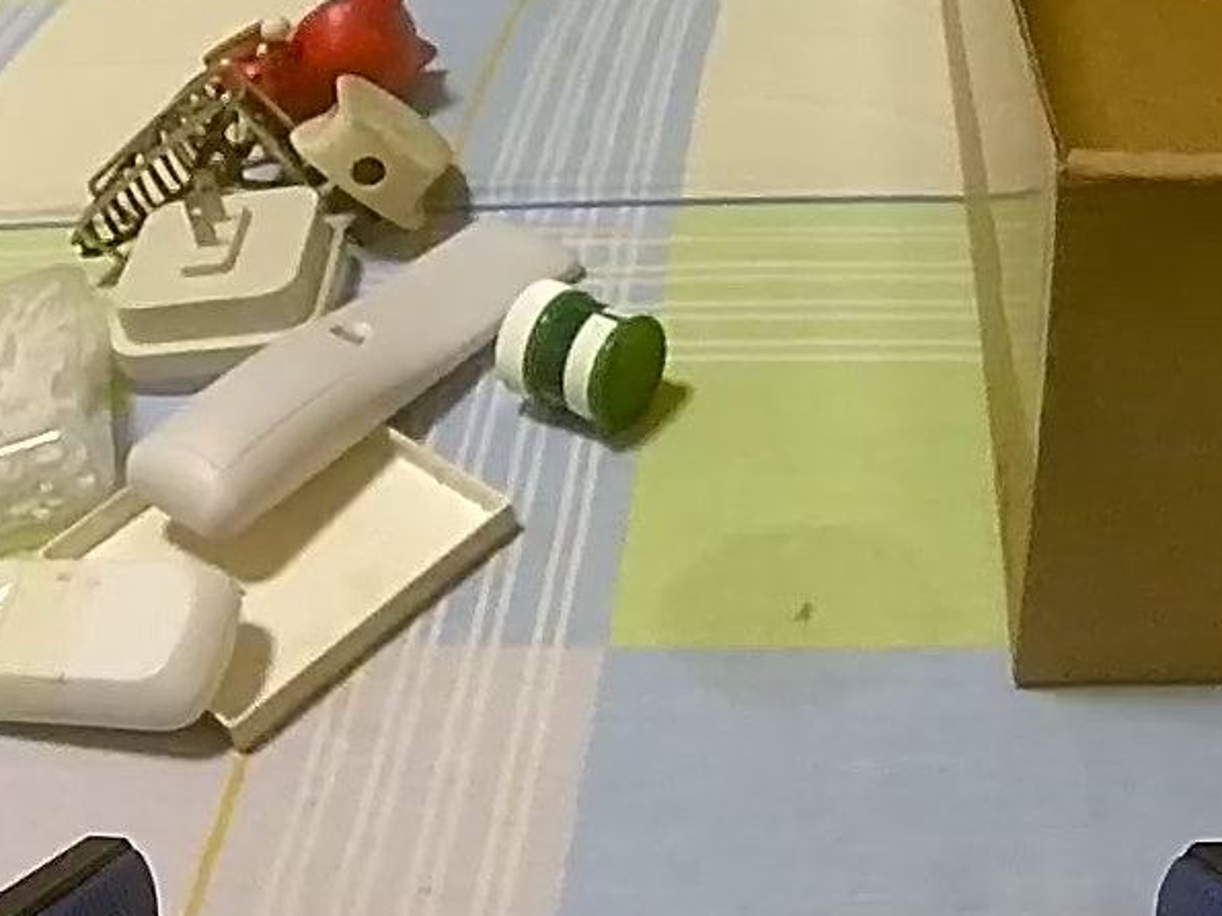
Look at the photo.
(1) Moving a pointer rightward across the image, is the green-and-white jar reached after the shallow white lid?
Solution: yes
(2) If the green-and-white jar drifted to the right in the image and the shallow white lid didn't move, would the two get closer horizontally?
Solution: no
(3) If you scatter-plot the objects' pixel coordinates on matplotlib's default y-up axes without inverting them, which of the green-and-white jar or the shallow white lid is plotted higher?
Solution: the shallow white lid
